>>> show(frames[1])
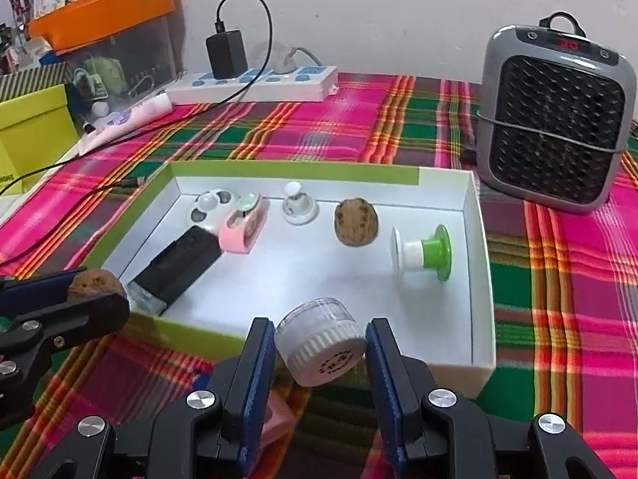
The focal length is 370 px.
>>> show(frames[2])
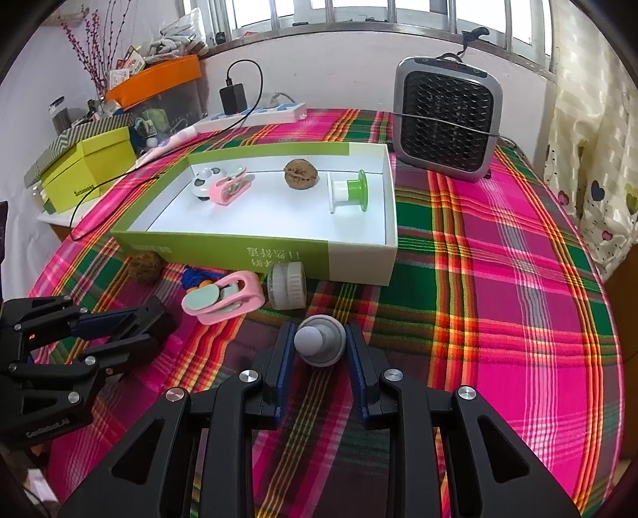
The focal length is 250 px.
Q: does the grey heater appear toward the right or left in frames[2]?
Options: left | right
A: right
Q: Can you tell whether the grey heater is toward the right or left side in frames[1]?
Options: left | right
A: right
